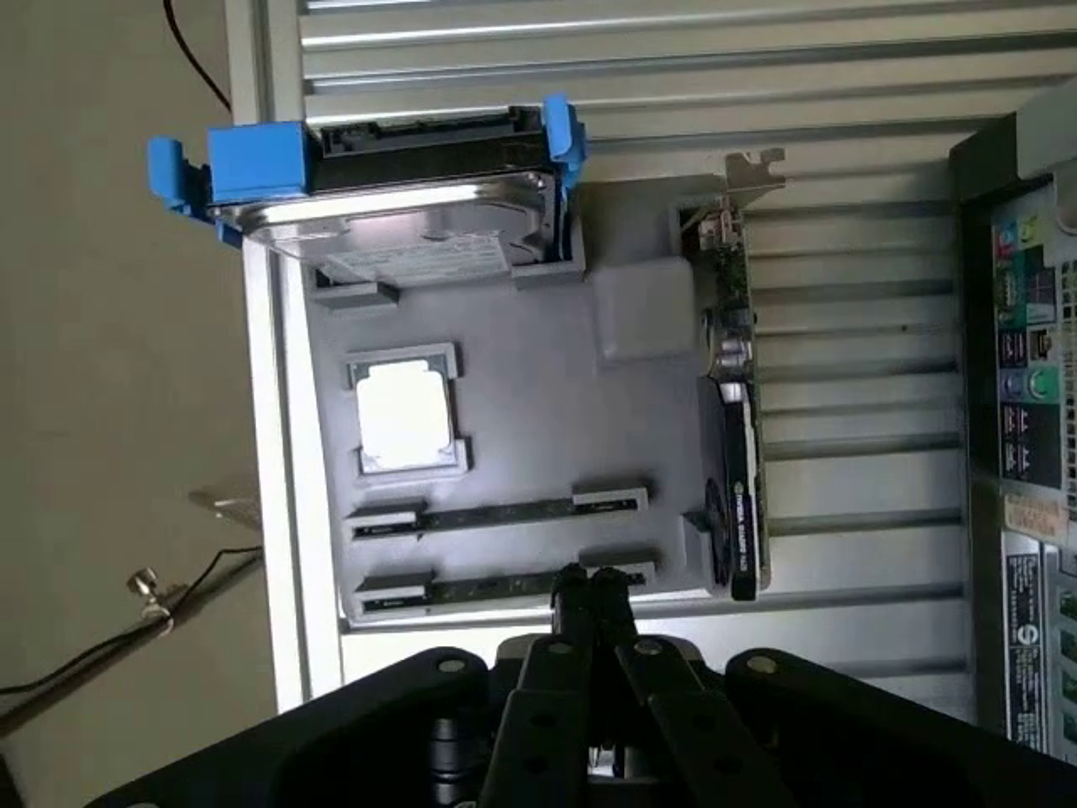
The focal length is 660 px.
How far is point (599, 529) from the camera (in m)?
0.331
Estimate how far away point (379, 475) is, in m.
0.325
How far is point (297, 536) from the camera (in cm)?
34.9
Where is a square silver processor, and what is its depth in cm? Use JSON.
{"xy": [409, 441], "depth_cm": 32.0}
